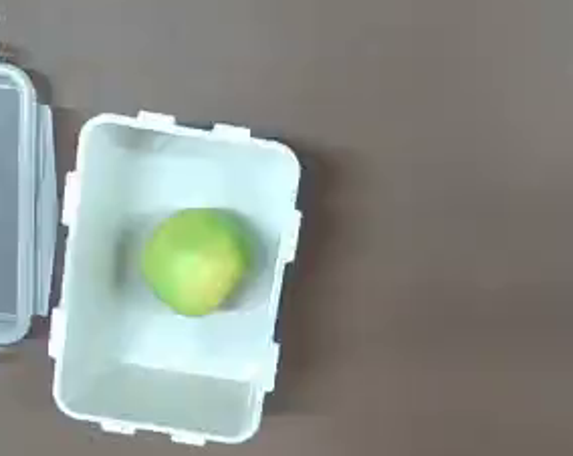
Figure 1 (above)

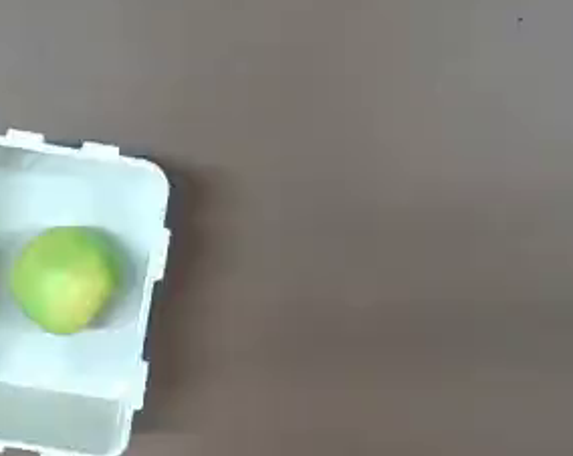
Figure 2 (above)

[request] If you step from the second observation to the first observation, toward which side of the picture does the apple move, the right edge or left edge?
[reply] right edge
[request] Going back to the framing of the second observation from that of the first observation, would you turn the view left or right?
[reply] right
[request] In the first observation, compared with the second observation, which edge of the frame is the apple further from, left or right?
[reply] left
